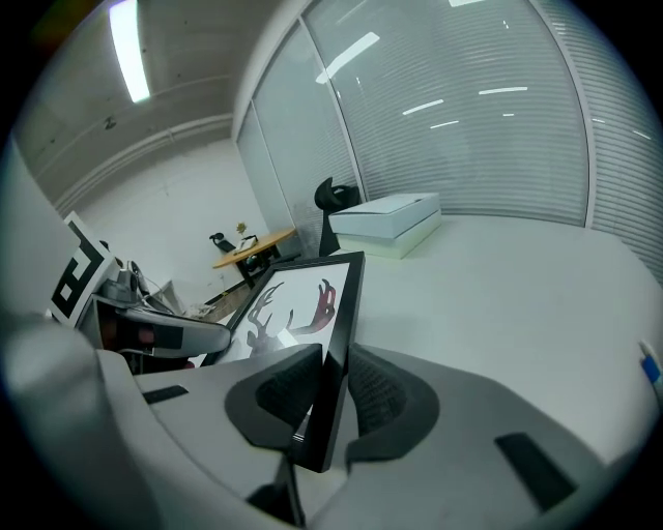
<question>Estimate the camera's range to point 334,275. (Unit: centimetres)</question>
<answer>About 16.0 centimetres.</answer>
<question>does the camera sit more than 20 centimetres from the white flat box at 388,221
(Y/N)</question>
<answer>Y.</answer>
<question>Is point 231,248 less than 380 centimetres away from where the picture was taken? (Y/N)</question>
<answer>Y.</answer>
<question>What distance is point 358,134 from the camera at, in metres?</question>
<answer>About 0.721 metres.</answer>
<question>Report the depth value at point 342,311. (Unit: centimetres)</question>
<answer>About 12.8 centimetres.</answer>
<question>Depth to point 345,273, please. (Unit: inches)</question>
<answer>About 6.2 inches.</answer>
